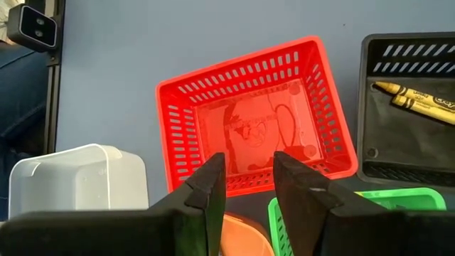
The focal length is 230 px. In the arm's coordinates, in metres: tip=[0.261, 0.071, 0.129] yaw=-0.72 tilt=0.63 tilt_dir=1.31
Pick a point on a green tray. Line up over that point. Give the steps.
Green tray: pixel (421, 198)
Spot straight below the gripper: (277, 170)
Gap right in the image: about 0.101 m
Gap up in the image: about -0.020 m
Image right, in the arm's axes = (cos(yaw), sin(yaw)) = (cos(-0.72), sin(-0.72)) = (0.752, -0.659)
Image up, in the arm's axes = (-sin(yaw), cos(yaw)) = (0.659, 0.752)
Move = gap right * image right + gap up * image up = 0.101 * (0.752, -0.659) + (-0.020) * (0.659, 0.752) = (0.063, -0.082) m
Target = tip + move = (0.261, 0.071) + (0.063, -0.082) = (0.324, -0.011) m
Distance to move = sqrt(0.063^2 + (-0.082)^2) = 0.103 m
Lined up already (within 0.02 m)? 0.103 >= 0.02, so no
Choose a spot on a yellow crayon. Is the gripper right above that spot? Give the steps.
Yellow crayon: pixel (431, 111)
Spot straight below the gripper: (277, 170)
Gap right in the image: about 0.131 m
Gap up in the image: about 0.049 m
Image right, in the arm's axes = (cos(yaw), sin(yaw)) = (cos(-0.72), sin(-0.72)) = (0.752, -0.659)
Image up, in the arm's axes = (-sin(yaw), cos(yaw)) = (0.659, 0.752)
Move = gap right * image right + gap up * image up = 0.131 * (0.752, -0.659) + 0.049 * (0.659, 0.752) = (0.131, -0.049) m
Target = tip + move = (0.261, 0.071) + (0.131, -0.049) = (0.392, 0.022) m
Distance to move = sqrt(0.131^2 + (-0.049)^2) = 0.140 m
Lined up (within 0.02 m)? 0.140 >= 0.02, so no
